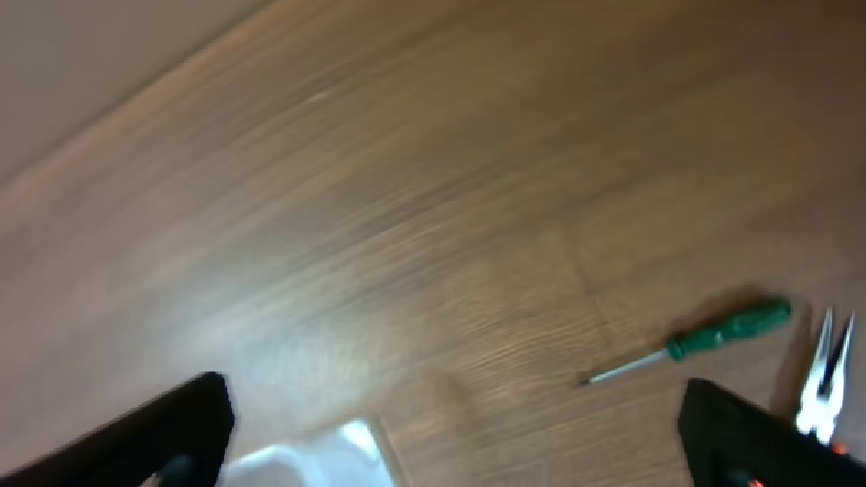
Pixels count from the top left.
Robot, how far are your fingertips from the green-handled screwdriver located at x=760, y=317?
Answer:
~25.8 cm.
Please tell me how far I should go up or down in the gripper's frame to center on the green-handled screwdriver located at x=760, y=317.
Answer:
Down by 9.2 cm.
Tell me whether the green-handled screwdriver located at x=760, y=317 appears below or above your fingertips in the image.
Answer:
Above.
